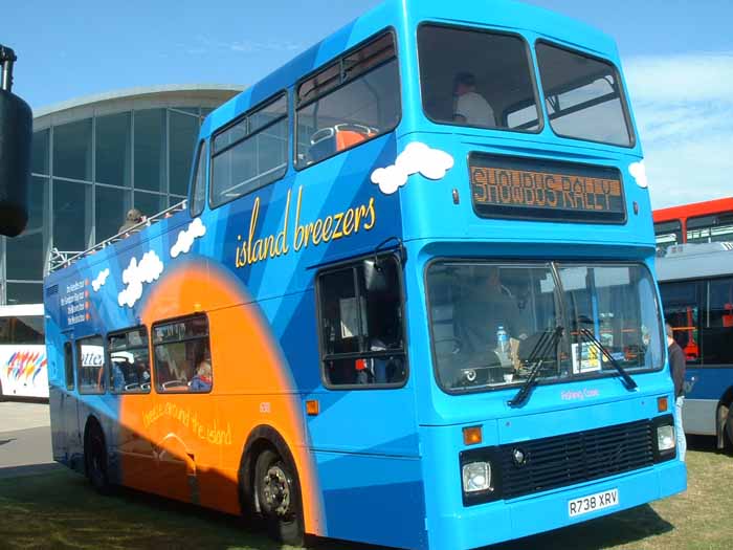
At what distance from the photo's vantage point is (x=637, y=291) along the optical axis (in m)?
7.00

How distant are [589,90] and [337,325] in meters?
2.93

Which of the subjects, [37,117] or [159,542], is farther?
[37,117]

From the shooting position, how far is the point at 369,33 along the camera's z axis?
6.46 meters

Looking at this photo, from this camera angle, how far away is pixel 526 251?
6270 millimetres

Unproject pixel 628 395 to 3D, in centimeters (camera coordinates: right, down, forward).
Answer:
(204, 94, 659)

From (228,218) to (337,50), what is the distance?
2.35 m

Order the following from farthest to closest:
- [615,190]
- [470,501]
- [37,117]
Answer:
[37,117] → [615,190] → [470,501]

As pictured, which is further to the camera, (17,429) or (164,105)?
(164,105)

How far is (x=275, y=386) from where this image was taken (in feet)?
24.6

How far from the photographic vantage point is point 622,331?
22.5ft

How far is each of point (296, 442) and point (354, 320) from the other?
143cm

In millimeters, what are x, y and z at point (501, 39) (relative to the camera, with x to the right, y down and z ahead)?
(1047, -1833, 6578)

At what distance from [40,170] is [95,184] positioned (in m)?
2.27

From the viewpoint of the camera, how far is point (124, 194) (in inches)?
1307

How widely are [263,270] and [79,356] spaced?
6.70m

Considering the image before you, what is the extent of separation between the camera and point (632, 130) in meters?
7.26

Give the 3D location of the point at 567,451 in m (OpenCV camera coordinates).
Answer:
(1.46, 1.28, 6.15)

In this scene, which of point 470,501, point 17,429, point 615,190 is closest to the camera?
point 470,501

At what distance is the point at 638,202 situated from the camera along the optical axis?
7.01 meters

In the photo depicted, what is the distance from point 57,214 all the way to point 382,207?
89.7 feet

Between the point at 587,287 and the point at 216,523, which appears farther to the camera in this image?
the point at 216,523

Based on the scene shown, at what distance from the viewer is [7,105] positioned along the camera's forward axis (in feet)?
8.59
